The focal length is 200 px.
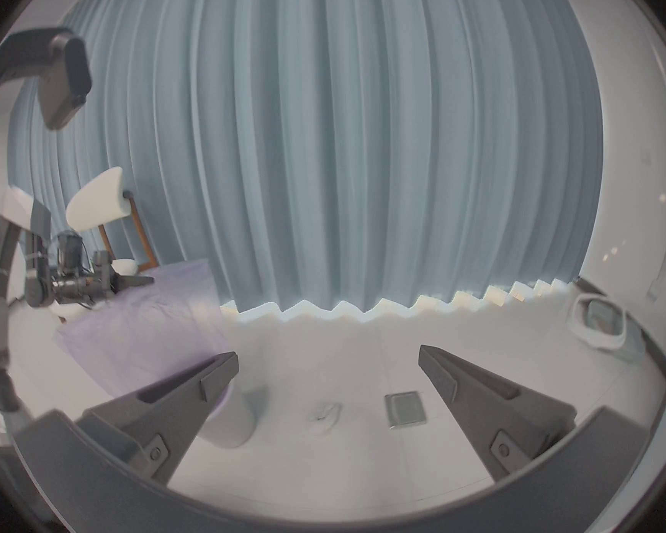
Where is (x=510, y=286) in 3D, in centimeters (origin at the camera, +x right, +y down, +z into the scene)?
(87.5, 10.5, 77.5)

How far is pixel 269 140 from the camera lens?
598 mm

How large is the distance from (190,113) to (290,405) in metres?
1.13

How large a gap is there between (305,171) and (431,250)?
0.58 meters

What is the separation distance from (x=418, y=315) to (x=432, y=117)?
812 mm

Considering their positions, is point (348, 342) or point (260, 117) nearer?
point (260, 117)

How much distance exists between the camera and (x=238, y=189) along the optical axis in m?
0.69

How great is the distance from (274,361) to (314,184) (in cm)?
66.4

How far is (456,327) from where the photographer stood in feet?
2.58

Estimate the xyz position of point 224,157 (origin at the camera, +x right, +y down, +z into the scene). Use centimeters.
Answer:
(-40.3, -39.9, 61.8)

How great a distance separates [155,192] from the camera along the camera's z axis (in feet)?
2.18

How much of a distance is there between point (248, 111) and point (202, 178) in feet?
0.95

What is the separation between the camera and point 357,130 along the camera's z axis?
0.56 meters

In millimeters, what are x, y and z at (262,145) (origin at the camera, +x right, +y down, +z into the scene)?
(-241, -407, 583)

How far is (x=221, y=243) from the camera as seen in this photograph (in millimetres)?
735

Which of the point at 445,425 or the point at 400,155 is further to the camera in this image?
the point at 400,155

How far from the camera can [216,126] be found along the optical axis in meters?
0.55

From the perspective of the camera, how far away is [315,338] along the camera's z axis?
81.0 centimetres

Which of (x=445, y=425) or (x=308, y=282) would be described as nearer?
(x=445, y=425)

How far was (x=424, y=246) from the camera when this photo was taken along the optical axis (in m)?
0.74

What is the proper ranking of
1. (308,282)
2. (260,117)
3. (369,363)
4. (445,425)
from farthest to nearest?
(308,282), (369,363), (260,117), (445,425)

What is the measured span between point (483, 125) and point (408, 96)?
0.936 feet

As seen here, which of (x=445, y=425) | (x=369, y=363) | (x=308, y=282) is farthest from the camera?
(x=308, y=282)
